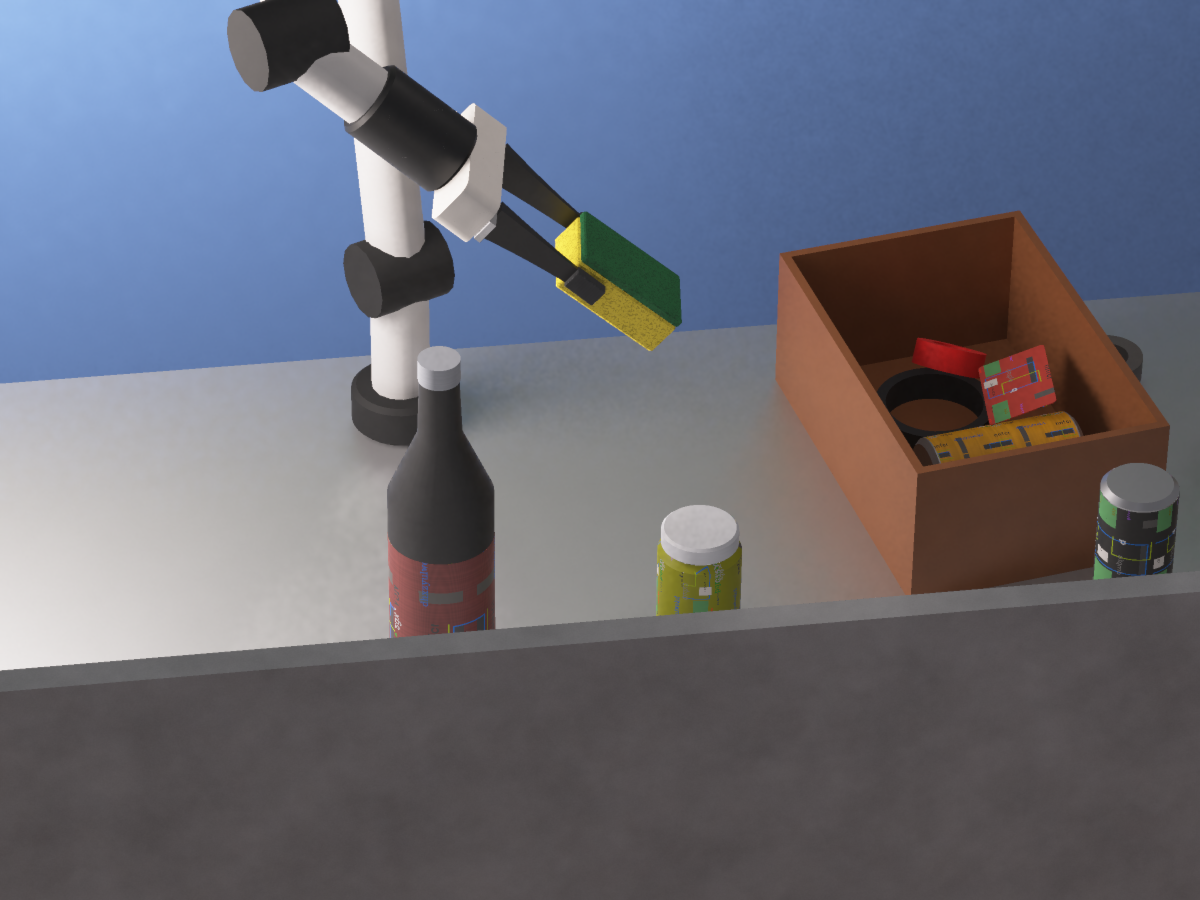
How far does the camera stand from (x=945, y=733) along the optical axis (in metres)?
3.195

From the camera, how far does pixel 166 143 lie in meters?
4.431

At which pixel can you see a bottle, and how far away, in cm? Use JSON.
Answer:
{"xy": [440, 516], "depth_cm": 369.3}

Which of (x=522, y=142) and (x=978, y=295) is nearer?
(x=978, y=295)

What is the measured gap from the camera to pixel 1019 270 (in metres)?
4.141

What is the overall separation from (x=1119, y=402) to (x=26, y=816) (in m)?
1.150

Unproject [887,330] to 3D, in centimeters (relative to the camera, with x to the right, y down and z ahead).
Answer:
(22.6, -9.4, 415.4)

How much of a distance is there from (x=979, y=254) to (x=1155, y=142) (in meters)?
0.487

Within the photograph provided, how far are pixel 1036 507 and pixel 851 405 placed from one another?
0.168m

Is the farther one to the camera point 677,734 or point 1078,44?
point 1078,44

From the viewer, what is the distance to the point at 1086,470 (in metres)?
3.906

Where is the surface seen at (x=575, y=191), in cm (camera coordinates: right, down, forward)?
(-2.1, -22.1, 451.9)

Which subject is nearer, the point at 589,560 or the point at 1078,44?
the point at 589,560

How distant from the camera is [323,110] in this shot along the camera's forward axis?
4.434 metres

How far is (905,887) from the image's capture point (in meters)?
3.264

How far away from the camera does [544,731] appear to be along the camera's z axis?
123.97 inches

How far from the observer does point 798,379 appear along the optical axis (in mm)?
4097

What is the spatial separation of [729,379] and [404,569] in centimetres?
50.8
